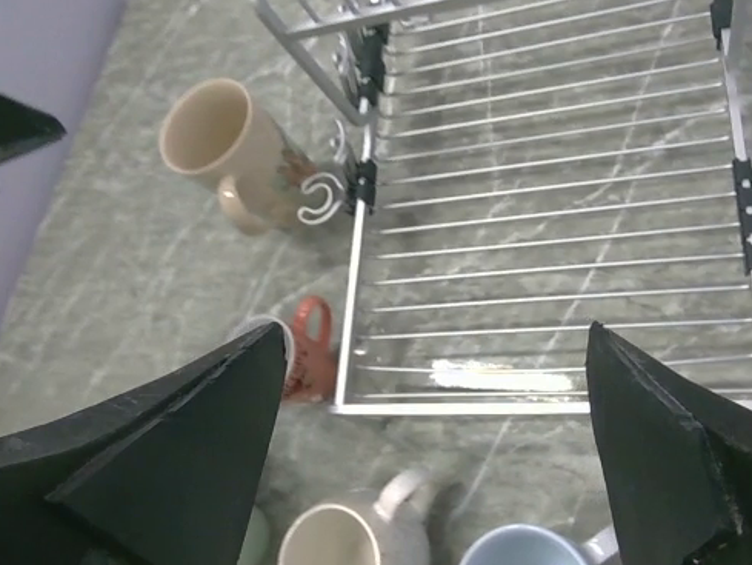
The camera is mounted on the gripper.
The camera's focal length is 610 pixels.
### What is the depth value of the cup @ (354, 559)?
Around 47.9cm.

### Measure the sideways offset of the cream mug @ (242, 143) from the jaws.
16.9cm left, approximately.

### if the hand moves 20cm straight ahead, does it still fall short of the cream mug @ (242, 143)
Yes or no?
Yes.

### Left or right of the gripper: the small reddish-brown mug @ (309, 377)?
My answer: left.

